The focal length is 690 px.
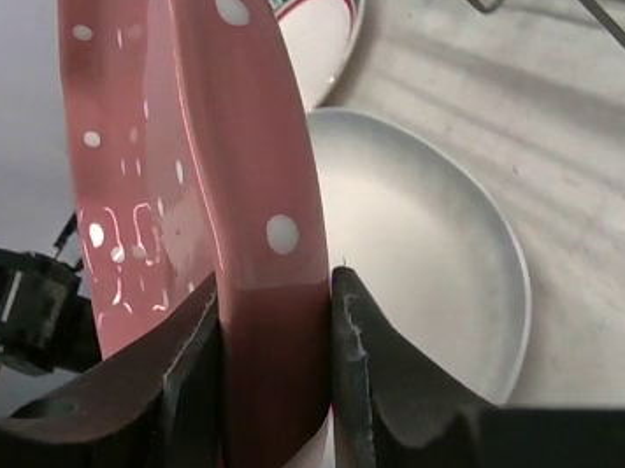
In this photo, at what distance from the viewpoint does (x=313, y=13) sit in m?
0.60

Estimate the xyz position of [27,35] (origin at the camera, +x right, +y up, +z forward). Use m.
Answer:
(-0.314, 0.219, 0.746)

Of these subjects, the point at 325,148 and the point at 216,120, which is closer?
the point at 216,120

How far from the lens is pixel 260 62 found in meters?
0.12

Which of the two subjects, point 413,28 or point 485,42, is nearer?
point 485,42

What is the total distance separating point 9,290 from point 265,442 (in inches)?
17.87

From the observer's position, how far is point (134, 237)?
262 mm

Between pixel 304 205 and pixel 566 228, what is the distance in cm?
25.1

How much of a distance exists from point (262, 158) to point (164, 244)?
0.432 feet

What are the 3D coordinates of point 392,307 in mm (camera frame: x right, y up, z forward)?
(45, -41, 392)

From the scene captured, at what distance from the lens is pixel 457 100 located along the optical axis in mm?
431

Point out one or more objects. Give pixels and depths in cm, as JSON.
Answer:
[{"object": "plate", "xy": [185, 123], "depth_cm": 10.8}]

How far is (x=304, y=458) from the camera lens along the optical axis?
0.13m

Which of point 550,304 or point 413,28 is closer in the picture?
point 550,304

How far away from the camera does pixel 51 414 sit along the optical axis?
0.230 feet

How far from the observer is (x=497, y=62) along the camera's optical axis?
41.7cm

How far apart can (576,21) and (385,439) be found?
0.39 metres

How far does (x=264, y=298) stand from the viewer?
0.11 meters
